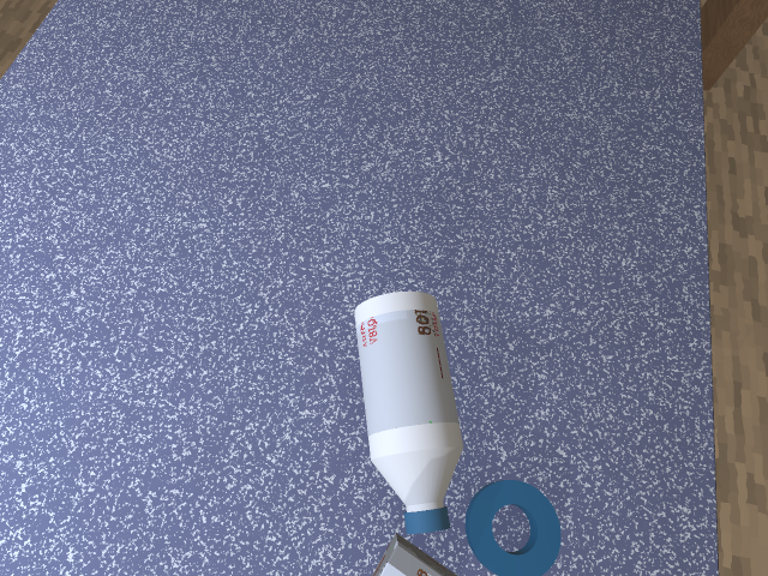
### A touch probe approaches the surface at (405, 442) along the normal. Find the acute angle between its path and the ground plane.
74°.

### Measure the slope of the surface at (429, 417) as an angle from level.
17°.

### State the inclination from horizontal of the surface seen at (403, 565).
0°.

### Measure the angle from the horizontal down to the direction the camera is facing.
67°.

